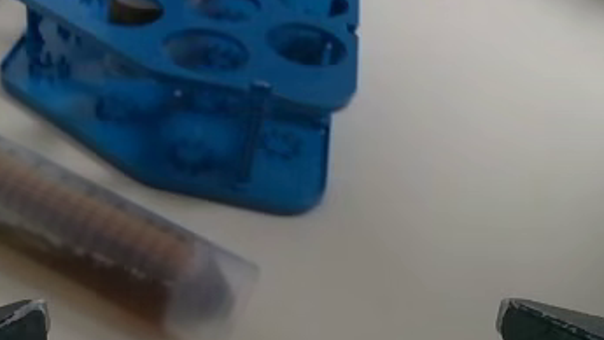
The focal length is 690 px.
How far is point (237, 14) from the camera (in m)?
0.24
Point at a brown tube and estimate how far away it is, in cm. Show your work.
Pixel: (58, 209)
Endpoints: (33, 259), (77, 175)
Apparent size = √((77 − 33)² + (259 − 175)²) = 95 px
True size ≈ 2.8 cm
Depth = focal length × true size ÷ apparent size = 690 × 2.8 ÷ 95 = 20.3 cm
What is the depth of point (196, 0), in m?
0.25
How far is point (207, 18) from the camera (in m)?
0.24
